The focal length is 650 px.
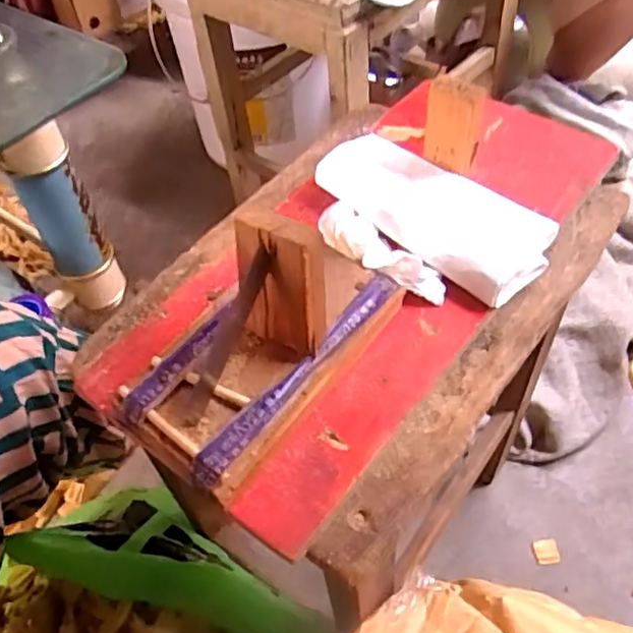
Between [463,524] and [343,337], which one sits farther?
[463,524]

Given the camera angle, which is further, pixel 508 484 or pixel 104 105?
pixel 104 105

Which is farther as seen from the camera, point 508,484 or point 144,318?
point 508,484

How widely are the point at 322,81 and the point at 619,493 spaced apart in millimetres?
721

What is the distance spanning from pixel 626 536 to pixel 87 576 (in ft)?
1.90

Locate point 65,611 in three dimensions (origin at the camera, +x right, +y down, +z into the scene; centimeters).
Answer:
(-20.8, 24.5, 53.3)

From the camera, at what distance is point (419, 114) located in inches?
20.58

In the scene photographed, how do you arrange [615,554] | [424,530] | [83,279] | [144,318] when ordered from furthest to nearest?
[83,279], [615,554], [424,530], [144,318]

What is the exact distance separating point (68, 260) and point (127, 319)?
45.7 centimetres

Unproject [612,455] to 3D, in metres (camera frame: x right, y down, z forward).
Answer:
(0.360, 0.169, 0.792)

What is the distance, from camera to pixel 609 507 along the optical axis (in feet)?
2.48

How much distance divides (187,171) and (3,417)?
0.84 meters

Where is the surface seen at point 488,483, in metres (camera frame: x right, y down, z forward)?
(0.206, 0.200, 0.775)

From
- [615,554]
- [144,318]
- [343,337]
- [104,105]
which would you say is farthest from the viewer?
[104,105]

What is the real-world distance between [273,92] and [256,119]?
7.0cm

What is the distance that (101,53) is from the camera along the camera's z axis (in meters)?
0.59

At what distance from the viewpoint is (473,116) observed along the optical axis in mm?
419

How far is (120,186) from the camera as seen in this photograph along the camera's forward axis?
3.972 ft

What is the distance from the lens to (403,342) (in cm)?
38.6

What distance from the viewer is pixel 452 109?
42.2 cm

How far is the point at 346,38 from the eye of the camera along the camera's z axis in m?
0.66

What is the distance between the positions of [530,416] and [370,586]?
0.43 metres

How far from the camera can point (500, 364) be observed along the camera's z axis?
38.1cm
